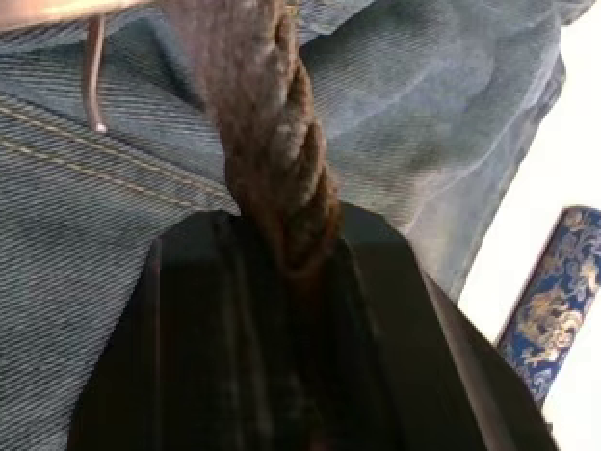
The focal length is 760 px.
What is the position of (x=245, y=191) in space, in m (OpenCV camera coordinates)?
(-0.006, -0.004, 0.081)

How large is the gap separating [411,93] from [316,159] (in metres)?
0.179

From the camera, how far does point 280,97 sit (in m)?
0.076

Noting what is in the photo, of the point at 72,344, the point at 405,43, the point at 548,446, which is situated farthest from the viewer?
the point at 405,43

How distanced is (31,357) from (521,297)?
46.8 cm

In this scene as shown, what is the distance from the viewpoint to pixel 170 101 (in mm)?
172

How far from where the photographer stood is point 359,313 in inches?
2.79

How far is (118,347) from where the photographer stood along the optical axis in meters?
0.068

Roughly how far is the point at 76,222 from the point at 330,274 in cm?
10.4

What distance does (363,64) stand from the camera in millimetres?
223

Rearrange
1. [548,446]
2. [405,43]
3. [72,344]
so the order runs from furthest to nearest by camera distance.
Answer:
[405,43], [72,344], [548,446]

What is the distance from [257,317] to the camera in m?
0.071

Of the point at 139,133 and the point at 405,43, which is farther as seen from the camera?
the point at 405,43

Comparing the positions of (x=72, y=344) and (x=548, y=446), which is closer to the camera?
(x=548, y=446)

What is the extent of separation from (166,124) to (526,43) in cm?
19.8

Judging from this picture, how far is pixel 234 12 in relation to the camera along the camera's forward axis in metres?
0.073

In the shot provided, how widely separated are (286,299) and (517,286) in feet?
1.738

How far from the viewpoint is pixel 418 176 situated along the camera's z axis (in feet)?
0.860

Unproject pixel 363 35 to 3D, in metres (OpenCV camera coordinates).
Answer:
(0.018, -0.055, 0.223)

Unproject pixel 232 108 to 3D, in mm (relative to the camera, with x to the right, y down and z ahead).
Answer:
(-7, -12, 78)

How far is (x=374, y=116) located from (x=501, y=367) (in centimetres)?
17.6

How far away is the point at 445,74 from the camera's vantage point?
0.858ft

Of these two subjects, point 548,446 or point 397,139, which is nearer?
point 548,446
